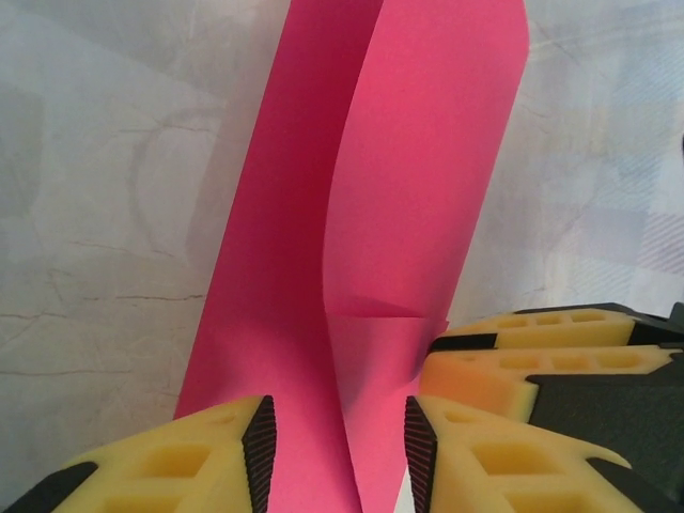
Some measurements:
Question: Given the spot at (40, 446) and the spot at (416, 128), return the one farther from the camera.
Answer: Looks like the spot at (416, 128).

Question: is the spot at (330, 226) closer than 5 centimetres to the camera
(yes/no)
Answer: No

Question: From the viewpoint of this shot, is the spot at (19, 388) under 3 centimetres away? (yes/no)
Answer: No

